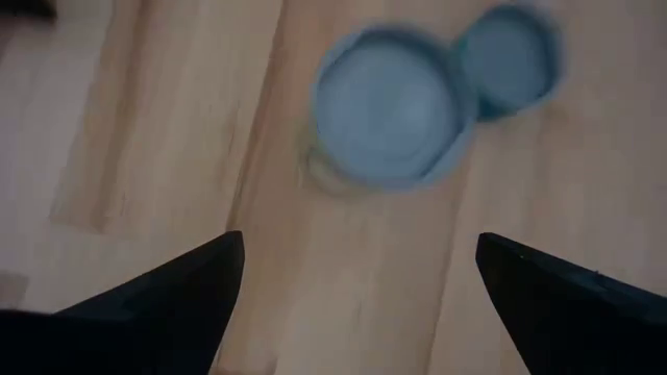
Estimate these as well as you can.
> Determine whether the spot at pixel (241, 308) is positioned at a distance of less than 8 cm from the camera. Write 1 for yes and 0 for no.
0
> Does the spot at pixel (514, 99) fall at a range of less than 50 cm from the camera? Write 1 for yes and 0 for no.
1
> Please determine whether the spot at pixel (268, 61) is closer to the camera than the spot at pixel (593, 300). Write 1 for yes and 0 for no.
0
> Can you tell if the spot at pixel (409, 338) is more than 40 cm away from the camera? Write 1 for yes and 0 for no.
0
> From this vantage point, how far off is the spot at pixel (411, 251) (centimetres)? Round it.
22 cm
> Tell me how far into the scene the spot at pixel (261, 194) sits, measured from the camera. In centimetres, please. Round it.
20 cm
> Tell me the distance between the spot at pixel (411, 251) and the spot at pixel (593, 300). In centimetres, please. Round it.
16 cm
